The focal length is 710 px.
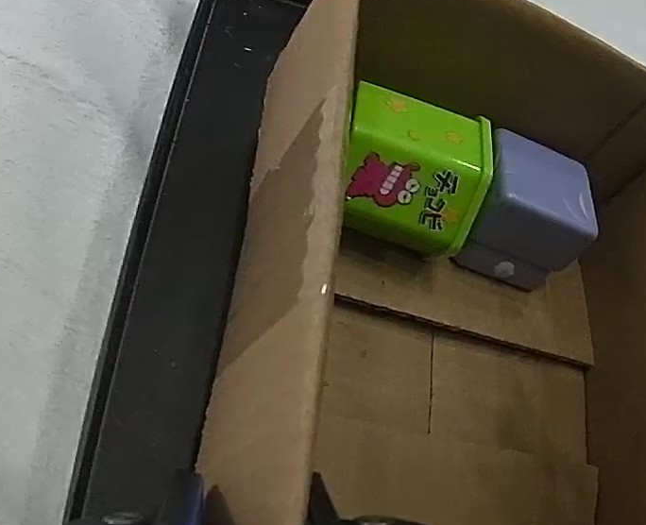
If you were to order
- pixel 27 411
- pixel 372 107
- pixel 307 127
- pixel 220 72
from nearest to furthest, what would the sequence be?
pixel 307 127 → pixel 27 411 → pixel 372 107 → pixel 220 72

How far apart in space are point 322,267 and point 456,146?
0.10 metres

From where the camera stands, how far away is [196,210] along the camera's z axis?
9.62 inches

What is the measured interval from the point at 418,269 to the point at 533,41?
3.55 inches

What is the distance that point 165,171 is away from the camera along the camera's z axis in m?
0.25

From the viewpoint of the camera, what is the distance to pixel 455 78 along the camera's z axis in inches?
9.19

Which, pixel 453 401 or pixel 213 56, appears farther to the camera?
pixel 213 56

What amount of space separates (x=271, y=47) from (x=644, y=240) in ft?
0.57

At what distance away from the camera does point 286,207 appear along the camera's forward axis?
168mm

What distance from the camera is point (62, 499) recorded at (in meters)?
0.18

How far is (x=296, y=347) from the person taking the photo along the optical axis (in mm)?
132

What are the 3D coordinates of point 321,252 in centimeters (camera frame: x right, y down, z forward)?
(0.0, -0.2, 13.8)

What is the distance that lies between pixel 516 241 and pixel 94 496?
16.3 centimetres

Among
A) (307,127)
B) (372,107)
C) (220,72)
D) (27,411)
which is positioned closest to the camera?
(307,127)

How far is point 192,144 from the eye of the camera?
0.26 metres

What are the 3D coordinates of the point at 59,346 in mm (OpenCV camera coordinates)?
(-81, 25, 206)

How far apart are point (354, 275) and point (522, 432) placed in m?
0.08

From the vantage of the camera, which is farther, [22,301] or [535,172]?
[535,172]

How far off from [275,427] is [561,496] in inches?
5.73

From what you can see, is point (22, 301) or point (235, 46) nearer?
point (22, 301)

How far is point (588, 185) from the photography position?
0.813 feet

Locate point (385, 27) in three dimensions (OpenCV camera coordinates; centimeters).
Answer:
(2.1, -7.6, 22.0)

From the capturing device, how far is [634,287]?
24.9 cm
